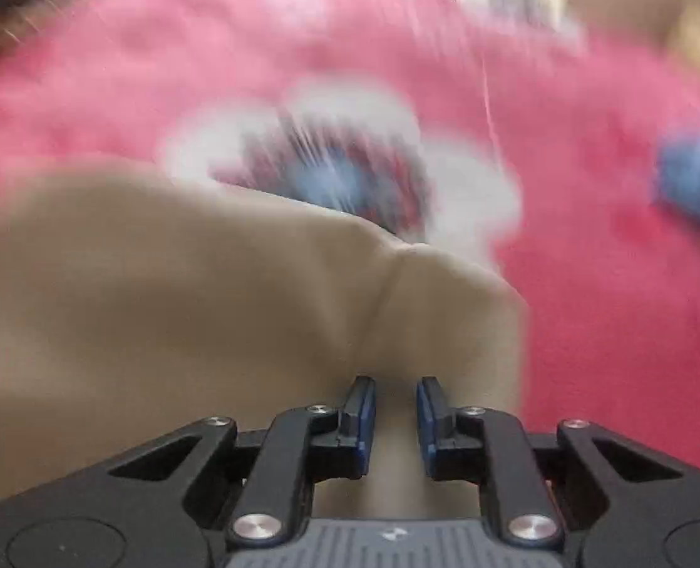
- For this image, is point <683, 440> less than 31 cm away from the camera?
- yes
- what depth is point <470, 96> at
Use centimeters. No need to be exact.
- I'd say 40 cm.
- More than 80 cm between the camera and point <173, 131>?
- no
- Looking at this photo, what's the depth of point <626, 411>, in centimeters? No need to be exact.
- I'd estimate 21 cm.
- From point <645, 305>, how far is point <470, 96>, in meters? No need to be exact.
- Roughly 0.25 m.
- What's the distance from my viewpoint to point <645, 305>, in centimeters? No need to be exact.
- That's 26 cm.
